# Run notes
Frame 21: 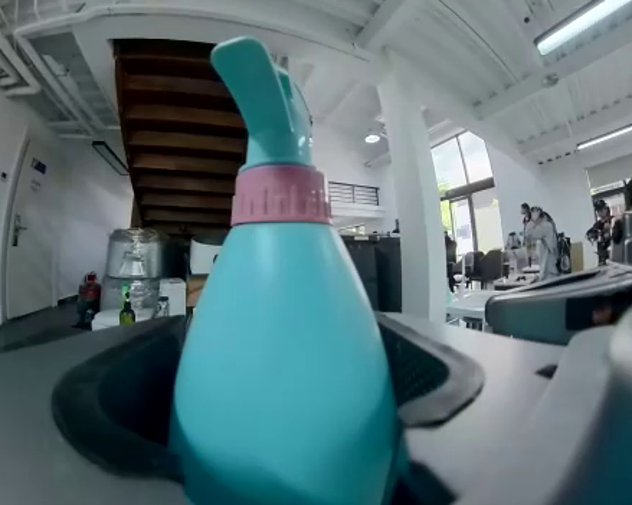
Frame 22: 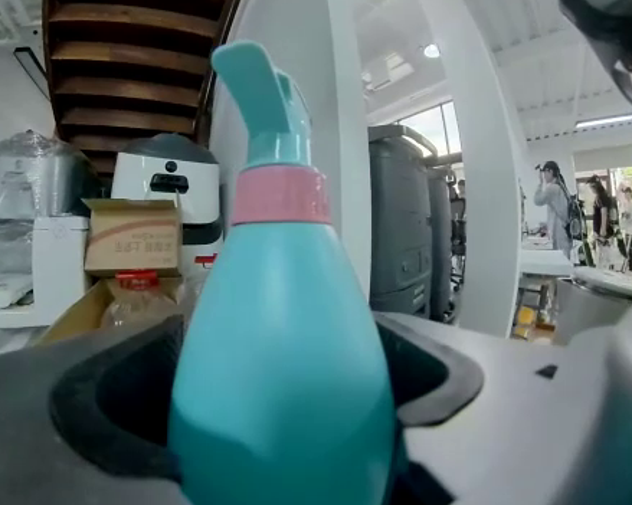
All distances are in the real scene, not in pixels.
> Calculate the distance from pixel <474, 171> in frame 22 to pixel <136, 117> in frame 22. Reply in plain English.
A string stretched from pixel <474, 171> in frame 22 to pixel <136, 117> in frame 22 would measure 2.32 meters.
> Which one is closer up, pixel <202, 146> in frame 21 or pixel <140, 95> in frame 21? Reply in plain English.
Between pixel <202, 146> in frame 21 and pixel <140, 95> in frame 21, the lens is nearest to pixel <140, 95> in frame 21.
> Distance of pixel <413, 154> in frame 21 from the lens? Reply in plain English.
The camera depth at pixel <413, 154> in frame 21 is 1.39 meters.
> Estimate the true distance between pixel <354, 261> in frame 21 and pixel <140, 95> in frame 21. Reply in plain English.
Measured in 3D, the distance from pixel <354, 261> in frame 21 to pixel <140, 95> in frame 21 is 2.24 meters.
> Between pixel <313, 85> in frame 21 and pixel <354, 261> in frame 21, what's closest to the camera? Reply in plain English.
Comparing pixel <313, 85> in frame 21 and pixel <354, 261> in frame 21, the smaller distance from the camera belongs to pixel <354, 261> in frame 21.
